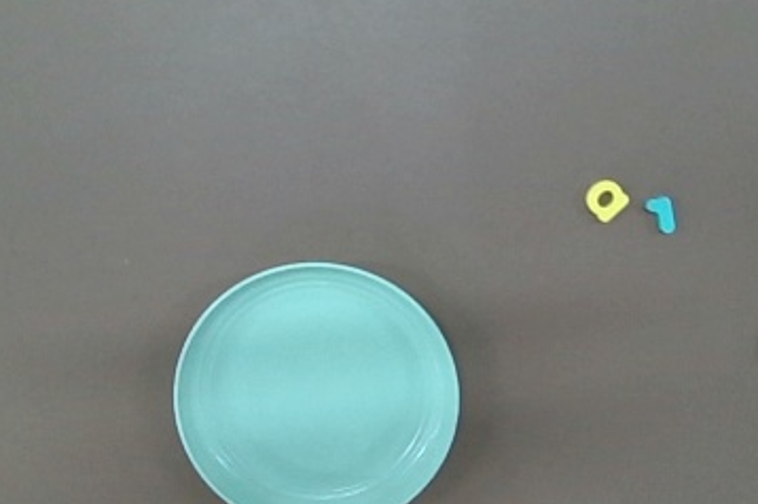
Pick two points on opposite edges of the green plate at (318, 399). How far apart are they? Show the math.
Real size ≈ 19.7 cm
Opposite edges: (174, 398), (458, 398)
Apparent size = 458 - 174 = 284 px
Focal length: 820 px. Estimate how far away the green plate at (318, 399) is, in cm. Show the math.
Distance from the camera = focal length · real size / apparent size = 820 · 19.7 / 284 = 56.9 cm
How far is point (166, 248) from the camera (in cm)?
56.8
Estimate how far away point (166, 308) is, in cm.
57.8
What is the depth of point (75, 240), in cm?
56.6
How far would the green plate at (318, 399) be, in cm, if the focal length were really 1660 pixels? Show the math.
Distance from the camera = focal length · real size / apparent size = 1660 · 19.7 / 284 = 115.1 cm
